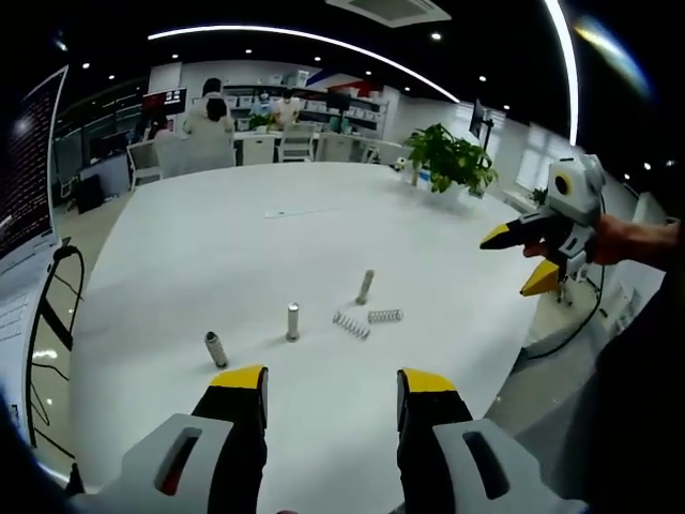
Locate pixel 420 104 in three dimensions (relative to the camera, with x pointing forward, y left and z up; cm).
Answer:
(525.8, -252.2, 495.8)

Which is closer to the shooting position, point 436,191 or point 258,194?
point 258,194

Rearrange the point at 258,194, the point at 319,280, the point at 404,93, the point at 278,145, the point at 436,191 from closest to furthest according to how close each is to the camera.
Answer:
the point at 319,280, the point at 258,194, the point at 436,191, the point at 278,145, the point at 404,93

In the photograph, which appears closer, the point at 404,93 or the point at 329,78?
the point at 329,78

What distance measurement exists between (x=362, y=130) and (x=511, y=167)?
13.379 ft

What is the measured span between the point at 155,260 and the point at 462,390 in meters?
0.55

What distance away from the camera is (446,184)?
747 mm

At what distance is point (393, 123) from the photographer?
5.90 m

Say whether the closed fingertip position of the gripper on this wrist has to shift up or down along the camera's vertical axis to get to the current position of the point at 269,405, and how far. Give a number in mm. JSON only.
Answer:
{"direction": "down", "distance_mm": 85}

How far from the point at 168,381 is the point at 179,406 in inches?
1.36

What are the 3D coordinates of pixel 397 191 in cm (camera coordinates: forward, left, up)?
(90.6, -25.7, 32.4)

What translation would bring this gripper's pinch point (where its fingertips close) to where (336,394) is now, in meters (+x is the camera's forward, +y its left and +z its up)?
(0.103, 0.004, -0.080)

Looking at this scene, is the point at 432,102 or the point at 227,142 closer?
the point at 227,142

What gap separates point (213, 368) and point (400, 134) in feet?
25.12

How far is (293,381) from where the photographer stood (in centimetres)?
22.4

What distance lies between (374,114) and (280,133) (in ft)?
13.28

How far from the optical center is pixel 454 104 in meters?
4.44

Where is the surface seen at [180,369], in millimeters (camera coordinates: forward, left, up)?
(198, 184, -120)

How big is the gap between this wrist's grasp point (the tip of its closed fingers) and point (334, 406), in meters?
0.13

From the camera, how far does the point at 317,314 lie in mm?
311

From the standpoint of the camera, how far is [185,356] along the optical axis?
0.704ft

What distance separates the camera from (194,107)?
1.53 metres

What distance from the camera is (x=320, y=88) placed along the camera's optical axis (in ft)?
14.82

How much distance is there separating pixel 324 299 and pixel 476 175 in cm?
75.3

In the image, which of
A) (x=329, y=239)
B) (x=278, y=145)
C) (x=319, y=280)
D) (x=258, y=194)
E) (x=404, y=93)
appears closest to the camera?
(x=319, y=280)

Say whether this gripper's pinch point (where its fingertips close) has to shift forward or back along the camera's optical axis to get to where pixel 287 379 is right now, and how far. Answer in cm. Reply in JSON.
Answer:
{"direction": "forward", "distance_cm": 10.9}

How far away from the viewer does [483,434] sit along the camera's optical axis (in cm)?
4.5
